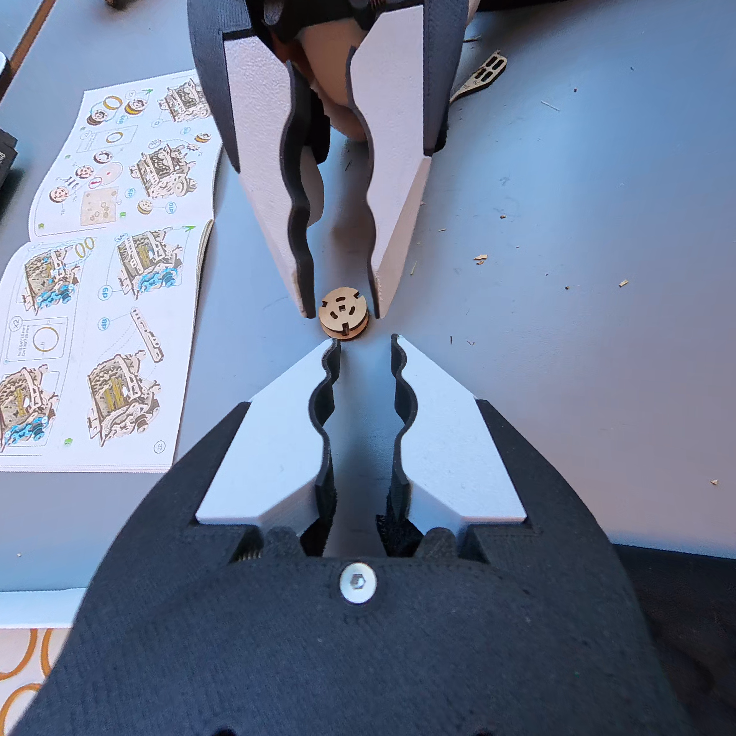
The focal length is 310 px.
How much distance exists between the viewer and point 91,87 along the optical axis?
0.265m

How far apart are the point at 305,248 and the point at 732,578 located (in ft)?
0.638

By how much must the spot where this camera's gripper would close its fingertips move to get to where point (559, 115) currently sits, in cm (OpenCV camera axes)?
(11.2, -13.2, 2.7)

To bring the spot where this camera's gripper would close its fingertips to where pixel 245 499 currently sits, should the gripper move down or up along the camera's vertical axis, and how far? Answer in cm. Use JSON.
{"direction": "down", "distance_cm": 4.3}

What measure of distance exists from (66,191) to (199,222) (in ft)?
0.387

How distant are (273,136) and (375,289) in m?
0.069

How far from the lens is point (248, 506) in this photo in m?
0.066

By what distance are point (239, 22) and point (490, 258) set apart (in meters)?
0.137

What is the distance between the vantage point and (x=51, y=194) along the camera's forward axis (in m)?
0.223

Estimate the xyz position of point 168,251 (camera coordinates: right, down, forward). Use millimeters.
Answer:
(-122, -71, 189)

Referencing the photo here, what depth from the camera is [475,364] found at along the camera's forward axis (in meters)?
0.147

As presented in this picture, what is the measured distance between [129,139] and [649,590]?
1.267ft

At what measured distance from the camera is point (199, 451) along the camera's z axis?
0.079m

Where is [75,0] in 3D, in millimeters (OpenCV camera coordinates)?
(-298, -374, 314)

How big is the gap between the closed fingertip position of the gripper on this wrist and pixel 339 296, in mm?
26

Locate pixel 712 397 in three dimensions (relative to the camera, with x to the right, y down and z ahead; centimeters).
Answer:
(14.2, 1.2, 12.7)

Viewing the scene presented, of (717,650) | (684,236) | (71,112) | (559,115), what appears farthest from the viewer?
(71,112)

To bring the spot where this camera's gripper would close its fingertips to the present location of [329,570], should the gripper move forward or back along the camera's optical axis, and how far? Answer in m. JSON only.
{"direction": "back", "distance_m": 0.101}

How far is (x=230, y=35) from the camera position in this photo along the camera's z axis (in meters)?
0.110

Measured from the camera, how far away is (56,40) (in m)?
0.297

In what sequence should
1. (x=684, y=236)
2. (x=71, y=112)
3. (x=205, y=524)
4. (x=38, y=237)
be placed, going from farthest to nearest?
(x=71, y=112), (x=38, y=237), (x=684, y=236), (x=205, y=524)

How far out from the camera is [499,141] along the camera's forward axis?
0.181 meters

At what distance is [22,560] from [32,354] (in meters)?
0.114

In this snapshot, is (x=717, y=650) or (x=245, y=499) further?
(x=717, y=650)

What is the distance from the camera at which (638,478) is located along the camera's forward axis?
12.3cm

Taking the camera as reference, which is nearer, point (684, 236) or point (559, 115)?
point (684, 236)

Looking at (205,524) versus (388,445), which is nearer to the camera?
(205,524)
